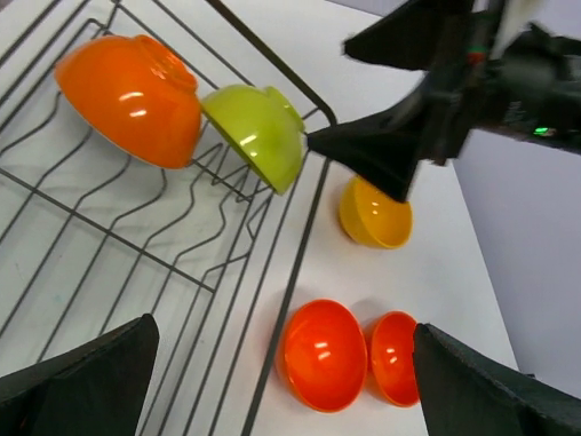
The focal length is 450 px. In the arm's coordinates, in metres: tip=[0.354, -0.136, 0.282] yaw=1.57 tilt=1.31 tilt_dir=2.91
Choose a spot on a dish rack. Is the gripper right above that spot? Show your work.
Dish rack: at (68, 237)
Spot straight below the gripper: (71, 387)
Error right in the picture ~ -0.024 m
Error up in the picture ~ 0.118 m
Picture right, in the arm's axes = (cos(yaw), sin(yaw)) = (cos(1.57), sin(1.57)) = (0.001, 1.000)
Picture up, in the arm's axes = (-sin(yaw), cos(yaw)) = (-1.000, 0.001)
Move = error right * picture right + error up * picture up = -0.024 * (0.001, 1.000) + 0.118 * (-1.000, 0.001) = (-0.118, -0.024) m
New position = tip + move = (0.354, -0.136) + (-0.118, -0.024) = (0.236, -0.160) m
Length of the move = sqrt((-0.118)**2 + (-0.024)**2) = 0.120 m
Lined up (within 0.02 m)? 0.120 >= 0.02, so no
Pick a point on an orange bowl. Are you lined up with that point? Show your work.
Orange bowl: at (128, 86)
Spot straight below the gripper: (71, 387)
Error right in the picture ~ -0.025 m (as if seen from straight overhead; perspective puts the point's pixel right of the landing spot)
Error up in the picture ~ 0.195 m
Picture right, in the arm's axes = (cos(yaw), sin(yaw)) = (cos(1.57), sin(1.57)) = (0.001, 1.000)
Picture up, in the arm's axes = (-sin(yaw), cos(yaw)) = (-1.000, 0.001)
Move = error right * picture right + error up * picture up = -0.025 * (0.001, 1.000) + 0.195 * (-1.000, 0.001) = (-0.195, -0.025) m
New position = tip + move = (0.354, -0.136) + (-0.195, -0.025) = (0.159, -0.161) m
Length of the move = sqrt((-0.195)**2 + (-0.025)**2) = 0.197 m
Lined up (within 0.02 m)? 0.197 >= 0.02, so no
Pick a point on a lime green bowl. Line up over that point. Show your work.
Lime green bowl: at (259, 120)
Spot straight below the gripper: (71, 387)
Error right in the picture ~ 0.077 m
Error up in the picture ~ 0.212 m
Picture right, in the arm's axes = (cos(yaw), sin(yaw)) = (cos(1.57), sin(1.57)) = (0.001, 1.000)
Picture up, in the arm's axes = (-sin(yaw), cos(yaw)) = (-1.000, 0.001)
Move = error right * picture right + error up * picture up = 0.077 * (0.001, 1.000) + 0.212 * (-1.000, 0.001) = (-0.212, 0.077) m
New position = tip + move = (0.354, -0.136) + (-0.212, 0.077) = (0.142, -0.059) m
Length of the move = sqrt((-0.212)**2 + 0.077**2) = 0.226 m
Lined up already (within 0.02 m)? 0.226 >= 0.02, so no
